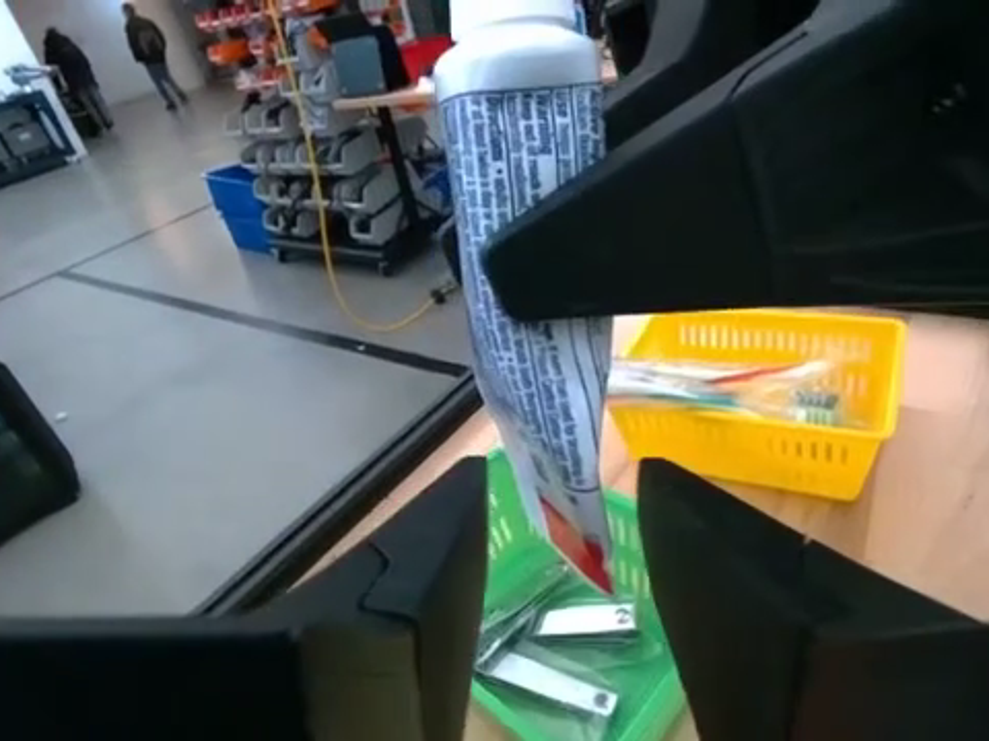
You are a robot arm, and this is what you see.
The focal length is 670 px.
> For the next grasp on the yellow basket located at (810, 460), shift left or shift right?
Right
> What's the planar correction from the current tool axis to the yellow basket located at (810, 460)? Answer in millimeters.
Right 145 millimeters; down 101 millimeters
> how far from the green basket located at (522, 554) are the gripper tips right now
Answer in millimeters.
270 millimeters
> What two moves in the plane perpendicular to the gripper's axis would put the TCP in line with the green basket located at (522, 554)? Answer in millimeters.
Left 2 millimeters; down 162 millimeters
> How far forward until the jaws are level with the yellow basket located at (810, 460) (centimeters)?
21 centimeters
